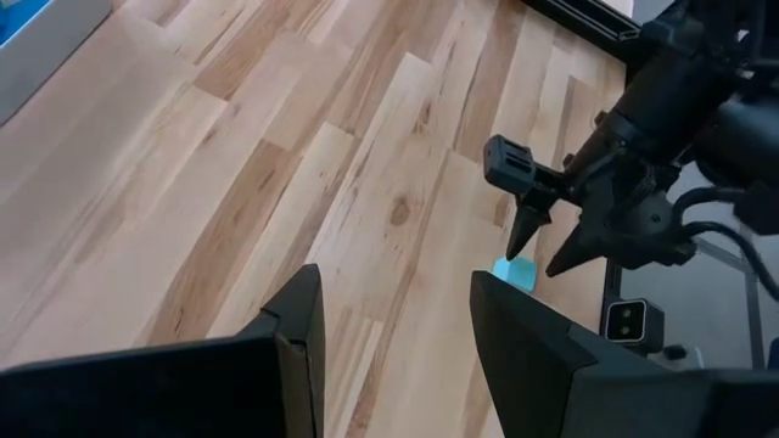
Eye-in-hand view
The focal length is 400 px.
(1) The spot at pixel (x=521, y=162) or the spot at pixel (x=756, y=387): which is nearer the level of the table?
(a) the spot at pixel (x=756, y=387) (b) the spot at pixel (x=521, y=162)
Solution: (b) the spot at pixel (x=521, y=162)
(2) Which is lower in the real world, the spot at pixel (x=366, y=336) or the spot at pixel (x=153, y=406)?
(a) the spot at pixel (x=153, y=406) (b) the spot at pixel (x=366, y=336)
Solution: (b) the spot at pixel (x=366, y=336)
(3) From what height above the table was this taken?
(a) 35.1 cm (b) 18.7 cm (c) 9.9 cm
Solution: (a) 35.1 cm
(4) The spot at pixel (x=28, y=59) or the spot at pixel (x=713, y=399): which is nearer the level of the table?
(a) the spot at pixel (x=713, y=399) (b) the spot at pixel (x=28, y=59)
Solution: (b) the spot at pixel (x=28, y=59)
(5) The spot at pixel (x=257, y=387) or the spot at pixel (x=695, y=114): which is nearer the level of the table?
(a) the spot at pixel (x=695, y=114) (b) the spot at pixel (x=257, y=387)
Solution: (a) the spot at pixel (x=695, y=114)
